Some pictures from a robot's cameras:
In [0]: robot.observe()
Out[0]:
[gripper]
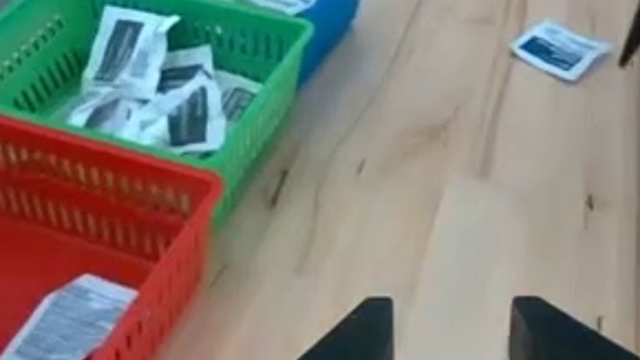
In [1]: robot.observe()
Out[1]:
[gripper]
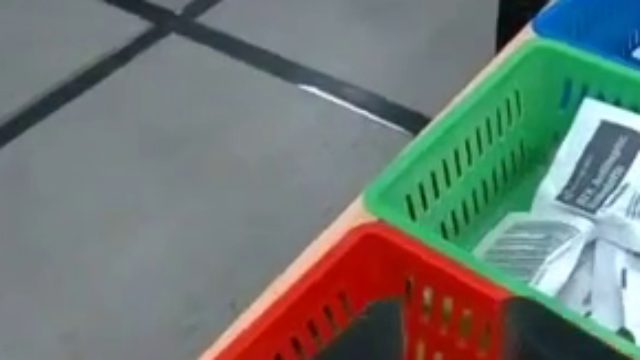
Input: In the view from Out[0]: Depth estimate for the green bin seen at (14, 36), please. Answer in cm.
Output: 38.1 centimetres
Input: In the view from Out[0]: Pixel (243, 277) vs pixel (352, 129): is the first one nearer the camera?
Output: yes
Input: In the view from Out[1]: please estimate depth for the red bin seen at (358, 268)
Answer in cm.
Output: 21.7 centimetres
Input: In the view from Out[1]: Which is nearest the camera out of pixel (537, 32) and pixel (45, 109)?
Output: pixel (537, 32)
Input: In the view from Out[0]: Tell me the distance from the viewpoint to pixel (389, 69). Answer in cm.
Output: 43.3 centimetres
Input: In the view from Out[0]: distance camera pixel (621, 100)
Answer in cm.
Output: 40.7 centimetres
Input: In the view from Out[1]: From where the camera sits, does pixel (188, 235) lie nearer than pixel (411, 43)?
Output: yes
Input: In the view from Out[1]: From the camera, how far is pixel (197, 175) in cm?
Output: 164.7 centimetres
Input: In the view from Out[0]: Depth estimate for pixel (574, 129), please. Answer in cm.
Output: 39.0 centimetres
